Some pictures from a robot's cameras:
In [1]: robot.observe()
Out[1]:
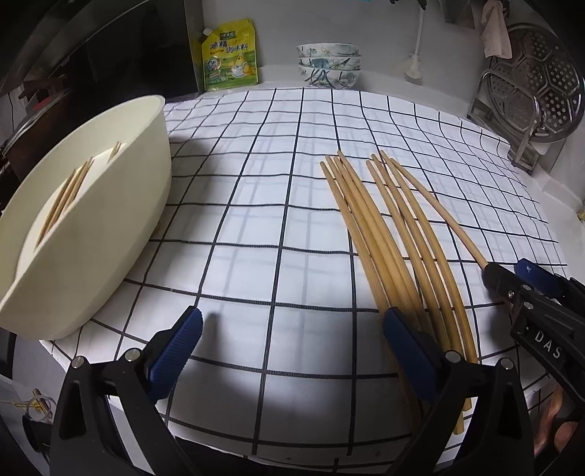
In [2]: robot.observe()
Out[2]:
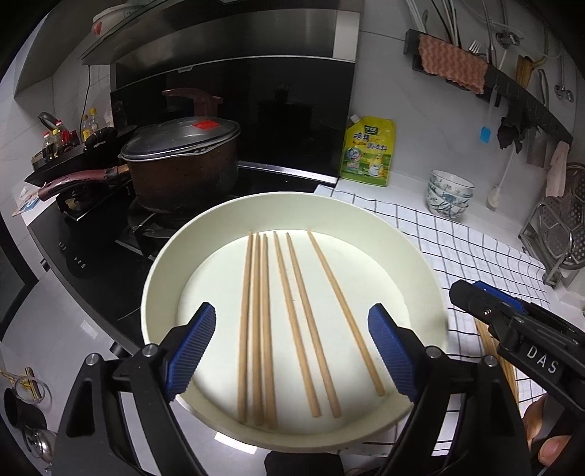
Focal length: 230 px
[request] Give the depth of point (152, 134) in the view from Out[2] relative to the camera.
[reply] Around 9.2 inches.
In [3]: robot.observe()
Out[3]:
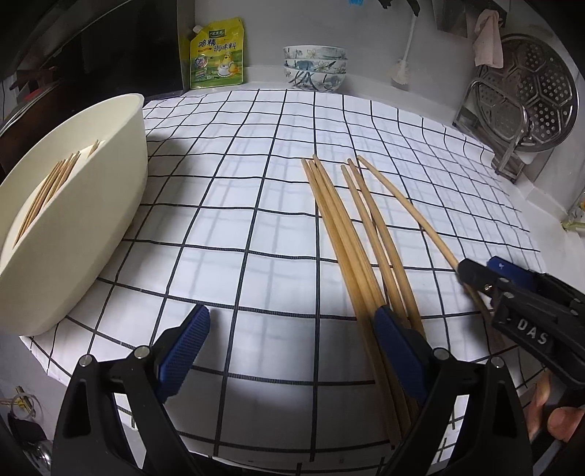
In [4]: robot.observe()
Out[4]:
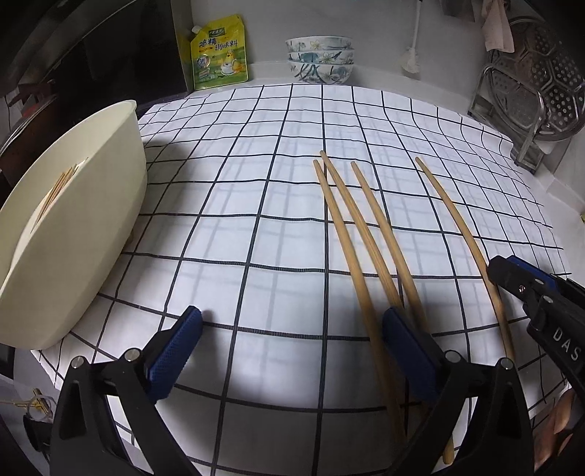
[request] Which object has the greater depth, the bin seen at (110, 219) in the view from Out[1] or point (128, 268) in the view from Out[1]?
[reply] Point (128, 268) in the view from Out[1].
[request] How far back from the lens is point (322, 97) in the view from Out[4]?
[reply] Around 10.8 inches.
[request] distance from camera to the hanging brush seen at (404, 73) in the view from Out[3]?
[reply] Around 13.5 inches.
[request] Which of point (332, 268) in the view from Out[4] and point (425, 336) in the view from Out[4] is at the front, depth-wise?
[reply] Point (425, 336) in the view from Out[4].
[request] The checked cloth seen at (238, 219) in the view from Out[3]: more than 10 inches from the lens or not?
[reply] No.
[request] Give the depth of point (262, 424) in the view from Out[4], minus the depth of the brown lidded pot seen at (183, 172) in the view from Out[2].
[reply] -6.5 inches.
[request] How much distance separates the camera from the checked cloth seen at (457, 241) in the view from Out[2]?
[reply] Around 14.9 inches.
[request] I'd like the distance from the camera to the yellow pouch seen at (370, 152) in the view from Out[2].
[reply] Around 19.7 inches.
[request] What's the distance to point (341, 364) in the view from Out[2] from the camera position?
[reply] Around 7.3 inches.
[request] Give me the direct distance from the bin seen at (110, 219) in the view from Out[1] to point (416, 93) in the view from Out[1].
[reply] Around 23.3 inches.
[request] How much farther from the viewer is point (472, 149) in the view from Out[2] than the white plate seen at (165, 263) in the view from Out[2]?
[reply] Around 8.2 inches.
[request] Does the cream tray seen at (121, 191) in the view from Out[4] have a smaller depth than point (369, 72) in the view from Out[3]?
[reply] Yes.
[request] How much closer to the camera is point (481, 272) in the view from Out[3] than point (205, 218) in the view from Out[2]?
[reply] 5.3 inches.
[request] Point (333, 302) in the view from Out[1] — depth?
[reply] Around 4.9 inches.
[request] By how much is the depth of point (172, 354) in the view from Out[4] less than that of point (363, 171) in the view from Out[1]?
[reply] 4.8 inches.
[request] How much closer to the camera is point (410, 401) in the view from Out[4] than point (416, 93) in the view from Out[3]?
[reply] 11.8 inches.
